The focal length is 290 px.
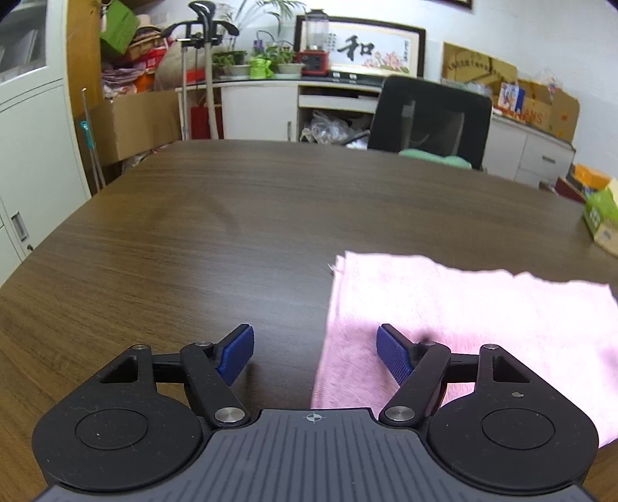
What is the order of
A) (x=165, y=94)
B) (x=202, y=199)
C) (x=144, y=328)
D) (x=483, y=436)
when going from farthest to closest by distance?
(x=165, y=94)
(x=202, y=199)
(x=144, y=328)
(x=483, y=436)

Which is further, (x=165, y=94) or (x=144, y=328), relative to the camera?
(x=165, y=94)

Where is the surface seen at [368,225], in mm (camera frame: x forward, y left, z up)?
(280, -52, 36)

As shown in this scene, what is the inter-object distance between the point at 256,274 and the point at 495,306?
0.604ft

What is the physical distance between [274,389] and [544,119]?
6.279 ft

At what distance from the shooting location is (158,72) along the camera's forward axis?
1.283m

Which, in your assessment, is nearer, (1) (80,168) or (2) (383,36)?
(1) (80,168)

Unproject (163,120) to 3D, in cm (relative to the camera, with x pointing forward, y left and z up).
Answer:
(127.2, 82.9, 77.0)

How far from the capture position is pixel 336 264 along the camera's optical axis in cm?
22.8

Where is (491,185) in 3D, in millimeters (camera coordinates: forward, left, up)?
(413, -300, 130)

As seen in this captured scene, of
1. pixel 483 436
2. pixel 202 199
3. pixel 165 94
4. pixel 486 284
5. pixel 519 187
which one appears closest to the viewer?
pixel 483 436

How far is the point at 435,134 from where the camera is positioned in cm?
92.3

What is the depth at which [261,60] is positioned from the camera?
117.3 centimetres

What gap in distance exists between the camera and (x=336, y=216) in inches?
11.30

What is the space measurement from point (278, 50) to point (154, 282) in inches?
59.15

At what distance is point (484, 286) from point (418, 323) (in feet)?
0.249

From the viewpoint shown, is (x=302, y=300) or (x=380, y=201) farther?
(x=380, y=201)

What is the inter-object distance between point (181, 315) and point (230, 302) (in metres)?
0.035

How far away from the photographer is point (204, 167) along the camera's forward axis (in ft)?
1.261

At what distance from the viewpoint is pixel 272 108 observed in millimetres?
1289

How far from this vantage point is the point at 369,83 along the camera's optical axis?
4.232 feet

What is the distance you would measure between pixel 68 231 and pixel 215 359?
1.012ft

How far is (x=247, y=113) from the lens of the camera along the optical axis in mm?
1312
